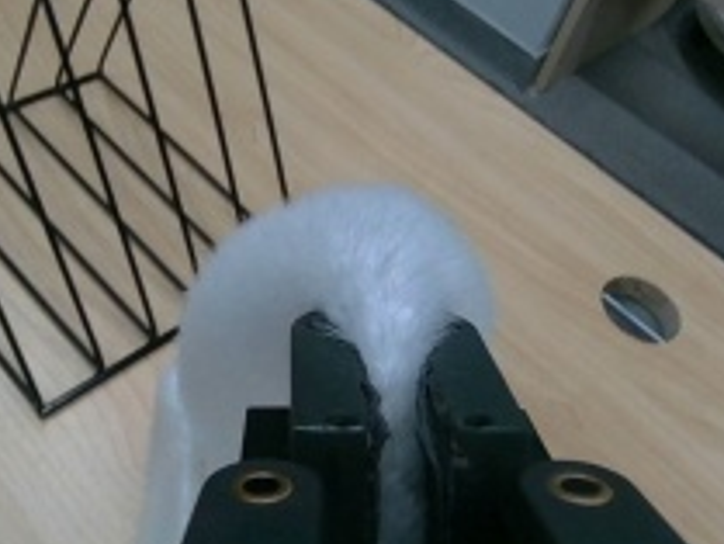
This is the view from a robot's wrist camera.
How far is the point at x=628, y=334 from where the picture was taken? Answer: 43.6 cm.
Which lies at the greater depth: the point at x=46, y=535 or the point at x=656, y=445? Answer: The point at x=656, y=445.
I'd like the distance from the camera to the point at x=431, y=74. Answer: 55.5 cm.
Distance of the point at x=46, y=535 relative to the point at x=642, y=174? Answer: 144.9 cm.
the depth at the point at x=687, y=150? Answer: 162.0 cm.
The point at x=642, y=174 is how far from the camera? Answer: 153.8 cm.
